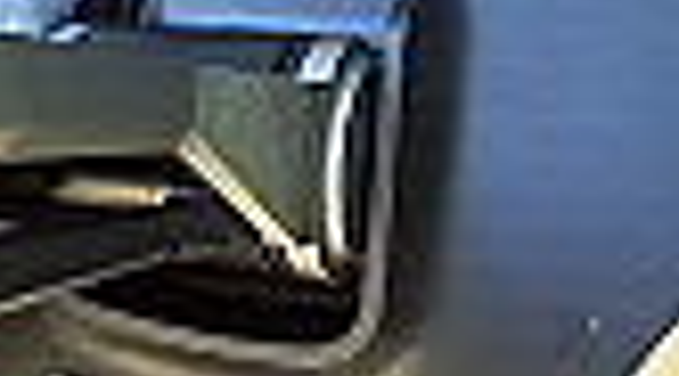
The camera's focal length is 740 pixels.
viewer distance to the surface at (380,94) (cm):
36.8
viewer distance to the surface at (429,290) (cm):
39.2
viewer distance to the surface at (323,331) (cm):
39.2
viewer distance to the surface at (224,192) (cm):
29.3
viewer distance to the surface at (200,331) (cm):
41.2
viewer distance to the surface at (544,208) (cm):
38.0
